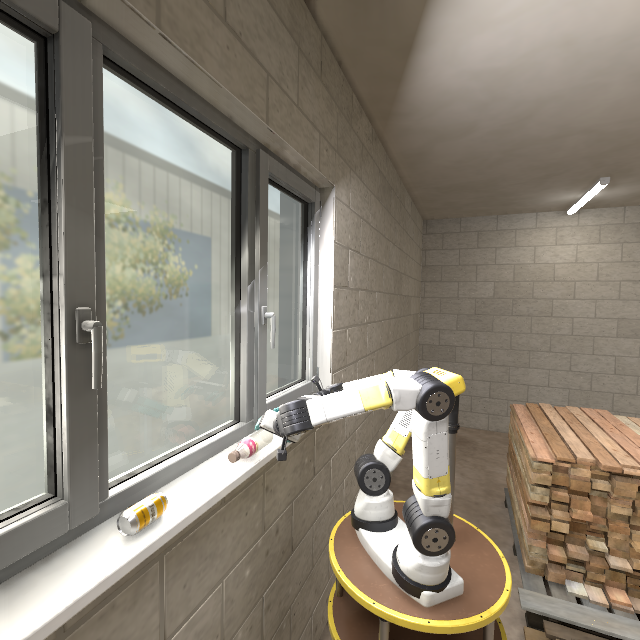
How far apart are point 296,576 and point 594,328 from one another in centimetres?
457.7

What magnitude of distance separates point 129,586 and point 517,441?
274.4cm

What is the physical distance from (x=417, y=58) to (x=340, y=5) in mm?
491

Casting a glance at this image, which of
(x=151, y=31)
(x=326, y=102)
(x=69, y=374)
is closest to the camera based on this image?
(x=69, y=374)

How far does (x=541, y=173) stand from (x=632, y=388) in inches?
115.64

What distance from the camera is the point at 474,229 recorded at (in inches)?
189.90

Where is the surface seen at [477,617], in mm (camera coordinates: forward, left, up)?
(942, -416, -786)

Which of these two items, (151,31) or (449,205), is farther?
(449,205)

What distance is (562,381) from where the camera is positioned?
14.794 ft

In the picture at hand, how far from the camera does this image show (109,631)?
2.337ft

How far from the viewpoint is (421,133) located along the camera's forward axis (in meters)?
2.479

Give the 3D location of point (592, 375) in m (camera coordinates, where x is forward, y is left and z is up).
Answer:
(4.388, -3.353, -0.683)

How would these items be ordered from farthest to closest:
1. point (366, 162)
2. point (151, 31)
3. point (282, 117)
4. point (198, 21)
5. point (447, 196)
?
point (447, 196) → point (366, 162) → point (282, 117) → point (198, 21) → point (151, 31)

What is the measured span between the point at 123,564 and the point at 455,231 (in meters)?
5.088

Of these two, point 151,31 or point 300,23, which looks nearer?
point 151,31

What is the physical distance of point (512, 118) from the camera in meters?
2.258

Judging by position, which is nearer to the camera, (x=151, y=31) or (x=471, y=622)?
(x=151, y=31)

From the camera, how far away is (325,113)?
1637mm

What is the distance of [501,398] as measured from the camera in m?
4.784

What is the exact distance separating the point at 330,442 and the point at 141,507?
120.8 centimetres

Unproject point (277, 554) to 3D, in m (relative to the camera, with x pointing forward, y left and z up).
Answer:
(1.360, 0.162, -0.895)

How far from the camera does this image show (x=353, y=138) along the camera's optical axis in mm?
2032

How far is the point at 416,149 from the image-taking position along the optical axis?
2.739m
